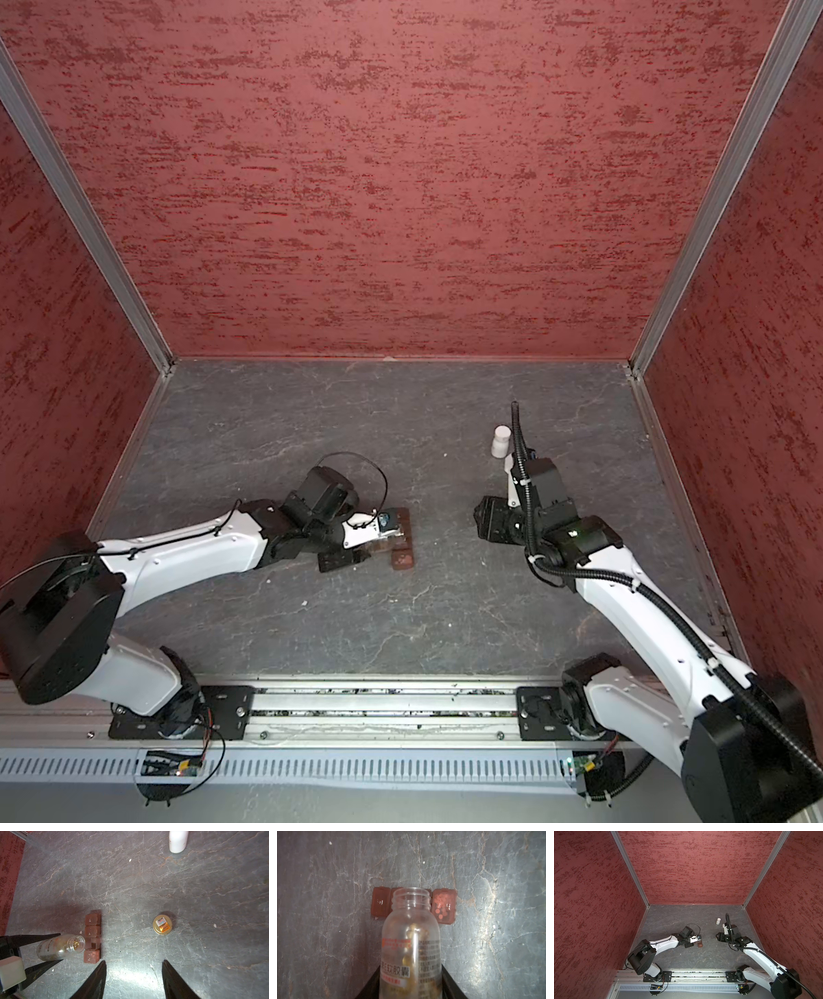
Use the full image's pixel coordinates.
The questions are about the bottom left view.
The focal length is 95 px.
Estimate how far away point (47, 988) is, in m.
0.305
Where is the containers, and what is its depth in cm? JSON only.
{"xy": [92, 931], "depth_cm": 24.0}
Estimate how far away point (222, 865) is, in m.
0.177
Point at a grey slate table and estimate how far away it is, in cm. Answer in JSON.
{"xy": [203, 896], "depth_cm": 18.1}
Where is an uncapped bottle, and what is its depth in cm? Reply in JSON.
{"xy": [61, 947], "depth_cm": 19.4}
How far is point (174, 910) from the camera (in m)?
0.198
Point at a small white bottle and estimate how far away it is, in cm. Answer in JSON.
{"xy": [178, 841], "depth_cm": 18.1}
